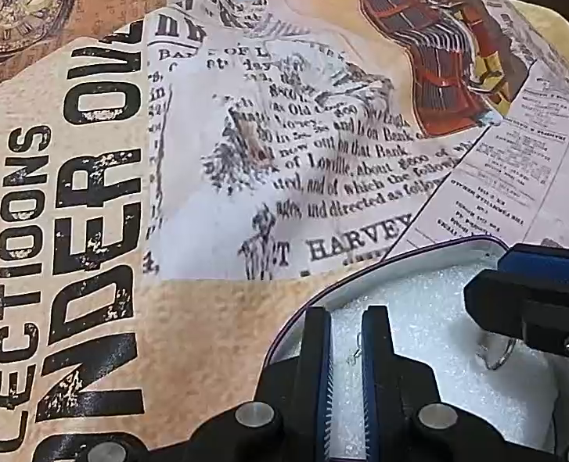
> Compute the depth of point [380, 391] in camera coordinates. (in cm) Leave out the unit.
8.6
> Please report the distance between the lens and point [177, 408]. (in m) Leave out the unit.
0.148
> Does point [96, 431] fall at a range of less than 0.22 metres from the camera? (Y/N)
Y
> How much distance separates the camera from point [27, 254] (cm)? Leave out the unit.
18.2
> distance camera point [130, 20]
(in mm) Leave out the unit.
367
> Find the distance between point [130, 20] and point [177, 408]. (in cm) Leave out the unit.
33.5
